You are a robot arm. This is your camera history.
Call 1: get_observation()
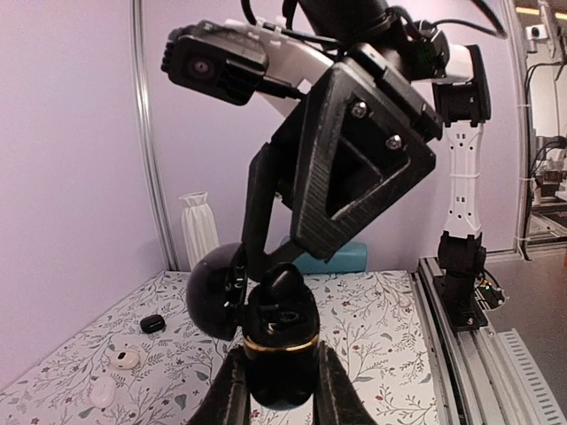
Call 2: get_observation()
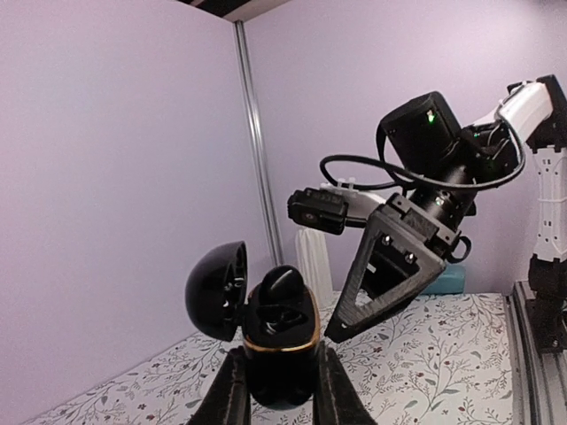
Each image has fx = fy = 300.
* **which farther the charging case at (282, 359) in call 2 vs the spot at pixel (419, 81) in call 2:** The spot at pixel (419, 81) in call 2
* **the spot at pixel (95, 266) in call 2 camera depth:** 0.534 metres
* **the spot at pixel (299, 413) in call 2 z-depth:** 0.389 metres
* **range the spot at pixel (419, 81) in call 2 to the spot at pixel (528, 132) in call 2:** 0.442 metres
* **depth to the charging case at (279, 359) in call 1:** 0.071 metres
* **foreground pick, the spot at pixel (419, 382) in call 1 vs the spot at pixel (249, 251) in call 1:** The spot at pixel (249, 251) in call 1
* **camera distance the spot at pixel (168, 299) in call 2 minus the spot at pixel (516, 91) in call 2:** 0.343 metres
